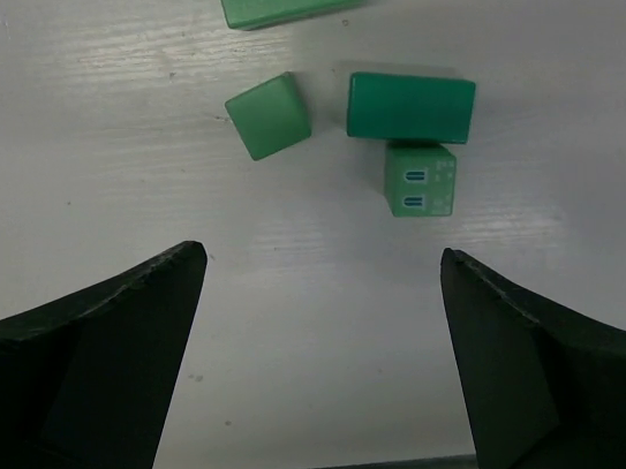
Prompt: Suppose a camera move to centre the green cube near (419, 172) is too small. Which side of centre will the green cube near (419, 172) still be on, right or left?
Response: right

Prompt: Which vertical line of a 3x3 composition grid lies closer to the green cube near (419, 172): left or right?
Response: right

